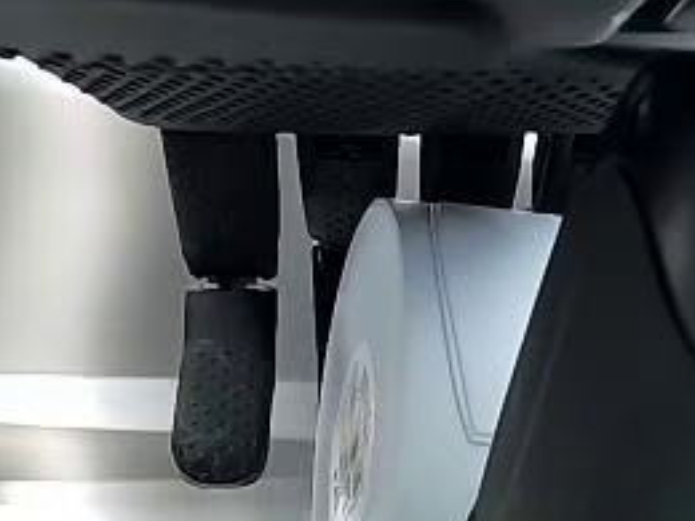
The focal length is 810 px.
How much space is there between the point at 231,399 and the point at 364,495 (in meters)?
0.040

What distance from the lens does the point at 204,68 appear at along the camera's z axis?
8.1cm

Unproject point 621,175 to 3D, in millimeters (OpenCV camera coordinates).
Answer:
(22, -7, 63)

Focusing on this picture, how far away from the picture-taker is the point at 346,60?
69 millimetres

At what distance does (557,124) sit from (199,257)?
0.262 ft

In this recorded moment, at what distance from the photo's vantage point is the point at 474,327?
9.9 centimetres

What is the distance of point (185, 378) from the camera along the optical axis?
0.478ft

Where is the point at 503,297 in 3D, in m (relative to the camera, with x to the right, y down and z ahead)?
(0.020, 0.005, 0.102)

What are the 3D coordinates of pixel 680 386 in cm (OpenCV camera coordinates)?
(2.5, 0.9, 5.9)

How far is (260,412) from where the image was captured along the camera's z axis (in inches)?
5.60

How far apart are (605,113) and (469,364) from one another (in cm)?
3.3

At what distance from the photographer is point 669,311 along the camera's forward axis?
58 mm

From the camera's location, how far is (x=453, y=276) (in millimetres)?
104

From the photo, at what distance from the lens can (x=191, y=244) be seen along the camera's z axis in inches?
5.81

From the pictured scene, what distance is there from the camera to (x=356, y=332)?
0.414 feet
